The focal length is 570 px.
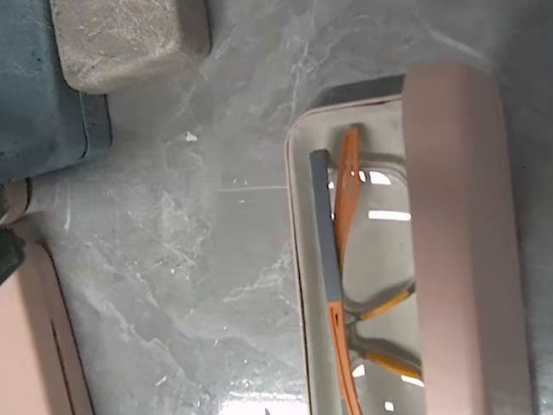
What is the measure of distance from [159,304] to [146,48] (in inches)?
4.60

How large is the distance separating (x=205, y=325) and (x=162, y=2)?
13.8 cm

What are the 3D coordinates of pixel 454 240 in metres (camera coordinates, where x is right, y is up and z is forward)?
(0.042, -0.007, 0.140)

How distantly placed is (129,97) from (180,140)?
0.04 m

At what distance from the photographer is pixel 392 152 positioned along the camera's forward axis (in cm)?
22.2

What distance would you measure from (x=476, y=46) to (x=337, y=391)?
137mm

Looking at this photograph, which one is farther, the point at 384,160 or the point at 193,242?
the point at 193,242

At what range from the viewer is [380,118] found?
0.729 ft

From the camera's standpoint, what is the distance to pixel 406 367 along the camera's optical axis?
22.4 cm

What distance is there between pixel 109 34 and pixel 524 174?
173mm

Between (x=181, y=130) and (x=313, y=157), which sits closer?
(x=313, y=157)

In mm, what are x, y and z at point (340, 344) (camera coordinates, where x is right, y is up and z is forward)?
(24, -47, 219)

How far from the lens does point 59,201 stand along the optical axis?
0.997 ft

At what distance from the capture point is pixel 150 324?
28.4 cm

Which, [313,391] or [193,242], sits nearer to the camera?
[313,391]

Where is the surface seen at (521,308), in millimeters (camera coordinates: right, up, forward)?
(75, -29, 186)

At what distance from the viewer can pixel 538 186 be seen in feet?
0.68

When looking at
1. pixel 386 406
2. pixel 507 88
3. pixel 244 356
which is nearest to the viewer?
pixel 507 88

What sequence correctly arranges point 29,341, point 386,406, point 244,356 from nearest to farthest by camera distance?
point 386,406 < point 244,356 < point 29,341

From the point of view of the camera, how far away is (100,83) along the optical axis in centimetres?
24.7

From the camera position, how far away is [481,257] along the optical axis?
14.7 centimetres

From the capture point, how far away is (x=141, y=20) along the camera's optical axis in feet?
0.76

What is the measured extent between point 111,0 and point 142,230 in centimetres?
10.4
